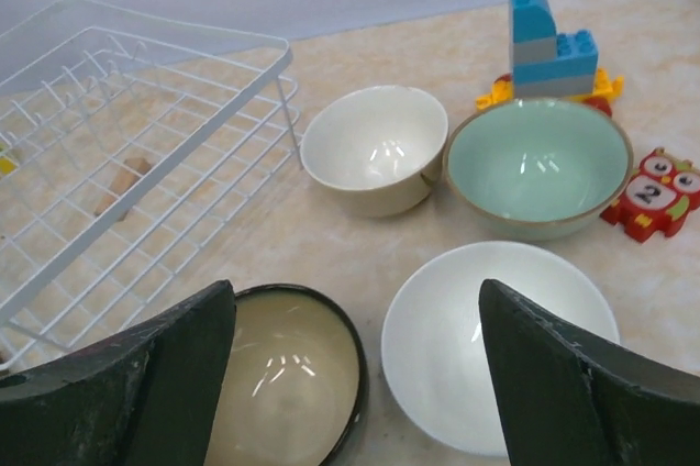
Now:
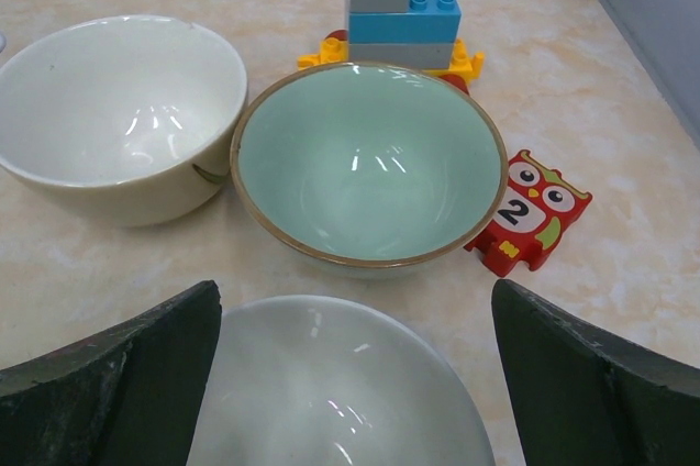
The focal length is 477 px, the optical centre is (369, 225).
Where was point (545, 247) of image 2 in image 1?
[674, 218]
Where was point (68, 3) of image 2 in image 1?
[316, 81]
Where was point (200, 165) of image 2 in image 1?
[425, 174]
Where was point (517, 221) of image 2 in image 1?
[651, 200]
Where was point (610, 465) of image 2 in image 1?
on the gripper
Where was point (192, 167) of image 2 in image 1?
[420, 175]
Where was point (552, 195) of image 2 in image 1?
[682, 180]
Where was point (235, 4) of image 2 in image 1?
[425, 65]
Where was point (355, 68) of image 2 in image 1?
[520, 103]
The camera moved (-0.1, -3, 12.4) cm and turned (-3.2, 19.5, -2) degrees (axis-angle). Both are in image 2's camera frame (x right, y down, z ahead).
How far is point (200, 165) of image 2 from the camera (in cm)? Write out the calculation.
In image 1: (425, 174)
Lens distortion: small
With the camera's turn undone = (425, 174) rotated by (3.2, -19.5, 2) degrees = (263, 145)
Disparity in x = 263 - 200 = 63 px
Pixels from centre = 263 - 369 = -106 px
Depth = (focal length × move right - pixels from centre × move ahead) / disparity = (477 × (-0.1) - (-106) × 12.4) / 63 = (-47.7 - (-1314.4)) / 63 = 1266.7 / 63 = 20.1 cm
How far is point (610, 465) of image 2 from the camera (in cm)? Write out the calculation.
In image 1: it moves with the camera, so can't triangulate
Depth ≈ 7.9 cm
